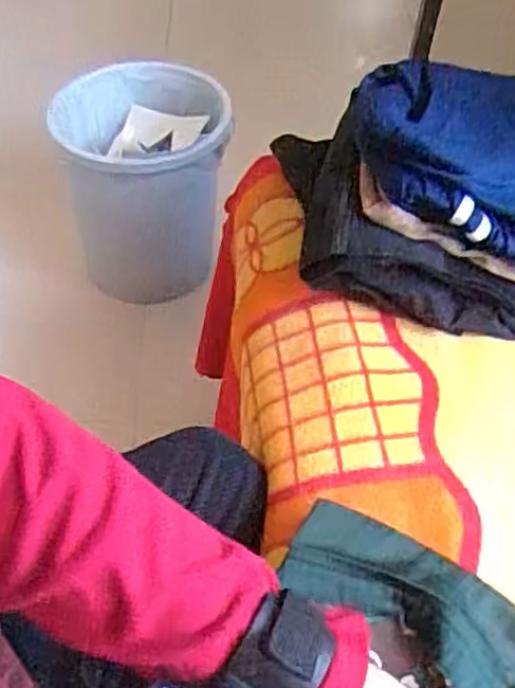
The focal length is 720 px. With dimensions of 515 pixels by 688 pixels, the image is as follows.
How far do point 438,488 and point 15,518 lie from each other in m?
0.31

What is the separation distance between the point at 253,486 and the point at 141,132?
0.78 meters

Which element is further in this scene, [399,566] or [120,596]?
[399,566]

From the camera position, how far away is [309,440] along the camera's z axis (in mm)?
549

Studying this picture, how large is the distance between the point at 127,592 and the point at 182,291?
3.034ft

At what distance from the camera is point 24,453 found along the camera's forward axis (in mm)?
304

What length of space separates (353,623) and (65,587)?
0.429 ft

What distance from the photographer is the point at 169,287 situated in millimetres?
1201

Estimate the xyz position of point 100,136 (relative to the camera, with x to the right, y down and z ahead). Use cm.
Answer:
(-25.9, -34.1, 118.0)

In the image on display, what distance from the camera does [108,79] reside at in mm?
1124

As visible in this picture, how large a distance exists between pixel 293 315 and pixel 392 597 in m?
0.26

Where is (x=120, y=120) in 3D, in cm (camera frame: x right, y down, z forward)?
(-22.2, -35.9, 115.8)

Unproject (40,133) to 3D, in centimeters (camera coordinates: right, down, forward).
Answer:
(-36.0, -34.7, 117.7)

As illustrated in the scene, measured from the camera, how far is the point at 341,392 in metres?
0.57

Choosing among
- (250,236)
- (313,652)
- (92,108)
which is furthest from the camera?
(92,108)

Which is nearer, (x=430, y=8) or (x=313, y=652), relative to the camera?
(x=313, y=652)

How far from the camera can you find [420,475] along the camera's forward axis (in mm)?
522

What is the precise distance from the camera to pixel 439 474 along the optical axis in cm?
52.4

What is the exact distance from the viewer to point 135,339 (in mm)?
1263

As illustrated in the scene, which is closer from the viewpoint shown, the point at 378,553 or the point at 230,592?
the point at 230,592

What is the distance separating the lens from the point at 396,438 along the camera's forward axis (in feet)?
1.77

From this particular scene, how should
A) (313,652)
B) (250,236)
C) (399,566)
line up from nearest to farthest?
(313,652), (399,566), (250,236)

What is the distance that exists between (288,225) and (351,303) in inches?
4.84
